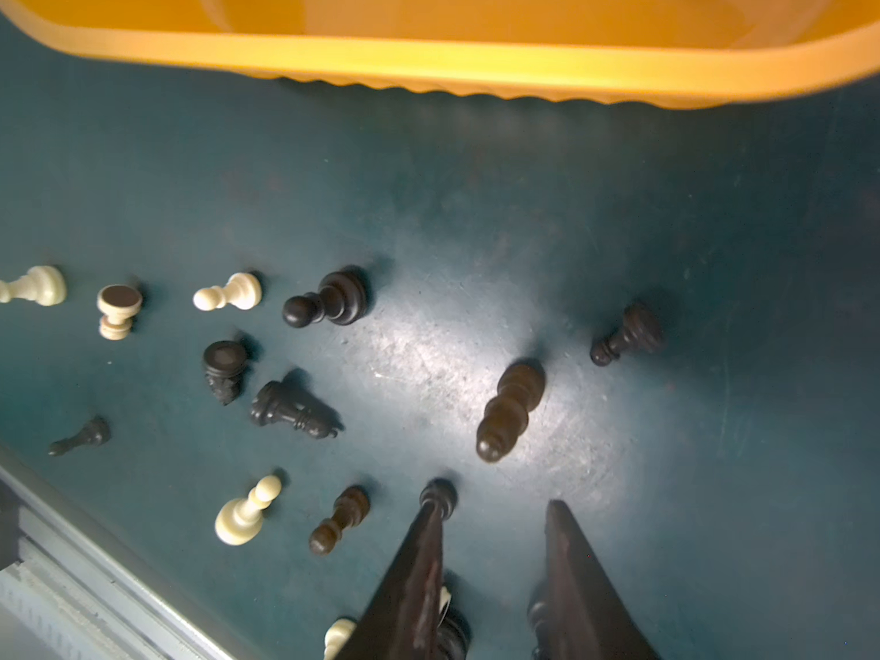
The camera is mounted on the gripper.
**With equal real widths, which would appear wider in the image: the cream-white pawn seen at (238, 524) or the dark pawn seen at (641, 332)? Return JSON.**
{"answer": "the dark pawn"}

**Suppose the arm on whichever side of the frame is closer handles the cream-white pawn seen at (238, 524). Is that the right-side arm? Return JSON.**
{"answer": "no"}

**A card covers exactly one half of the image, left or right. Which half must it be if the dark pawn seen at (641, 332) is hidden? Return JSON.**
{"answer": "right"}

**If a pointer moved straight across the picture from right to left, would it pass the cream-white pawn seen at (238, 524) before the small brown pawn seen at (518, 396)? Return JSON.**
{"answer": "no"}

